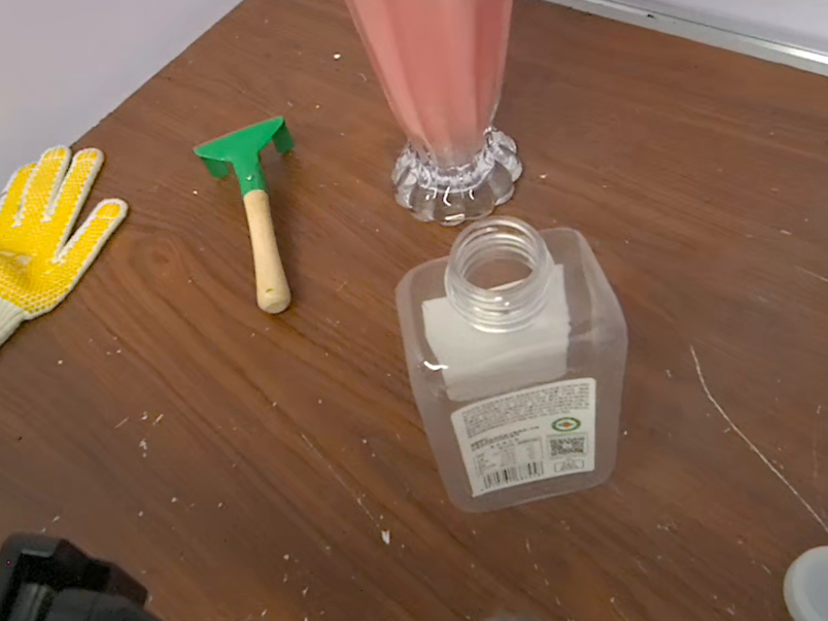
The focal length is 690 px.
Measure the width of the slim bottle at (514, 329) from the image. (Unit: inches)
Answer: roughly 3.3in
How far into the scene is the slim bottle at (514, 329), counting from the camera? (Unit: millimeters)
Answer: roughly 266mm
